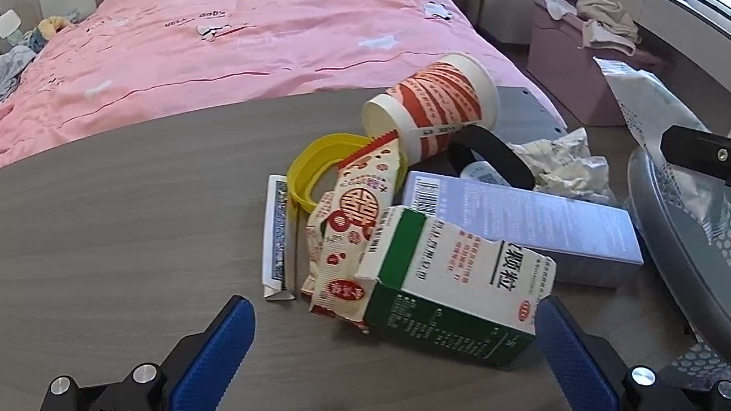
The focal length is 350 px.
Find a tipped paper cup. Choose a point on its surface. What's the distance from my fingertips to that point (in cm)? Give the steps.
Where the fingertips would meet: at (393, 302), depth ≈ 13.1 cm
Tipped paper cup: at (433, 103), depth ≈ 21.8 cm
Forward = object depth - fingertip depth = 21.8 - 13.1 = 8.7 cm
Right of the fingertips ≈ 2.6 cm
Down from the fingertips ≈ -10.5 cm
Straight-line distance = sqrt(forward^2 + right^2 + down^2) = sqrt(8.7^2 + 2.6^2 + (-10.5)^2) = 13.9 cm
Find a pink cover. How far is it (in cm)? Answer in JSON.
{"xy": [258, 30], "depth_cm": 64.8}
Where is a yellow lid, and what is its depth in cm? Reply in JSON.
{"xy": [320, 165], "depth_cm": 24.3}
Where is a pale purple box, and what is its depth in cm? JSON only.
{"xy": [529, 222], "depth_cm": 18.5}
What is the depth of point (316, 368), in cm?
15.6
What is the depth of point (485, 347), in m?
0.150
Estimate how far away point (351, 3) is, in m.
0.771
